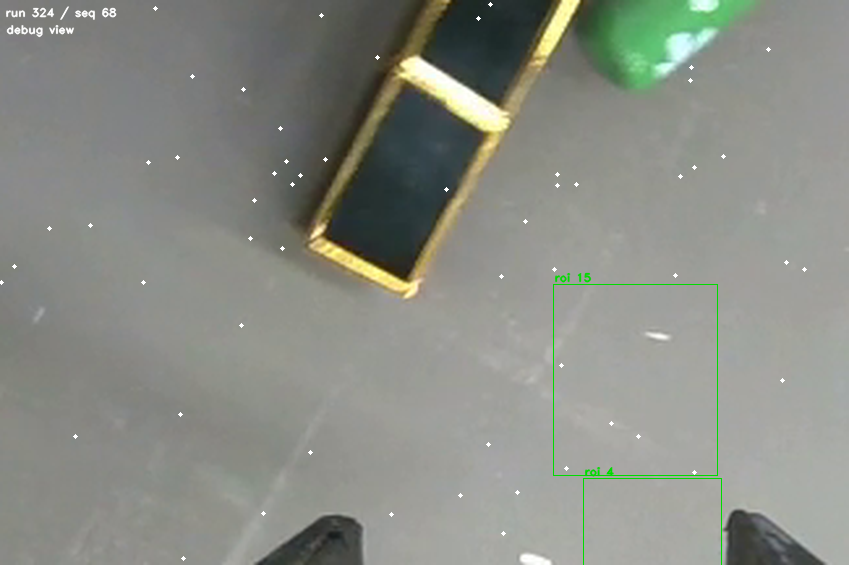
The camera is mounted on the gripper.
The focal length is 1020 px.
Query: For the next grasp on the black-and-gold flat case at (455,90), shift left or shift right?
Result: left
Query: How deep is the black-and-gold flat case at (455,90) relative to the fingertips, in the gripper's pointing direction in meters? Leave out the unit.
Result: 0.086
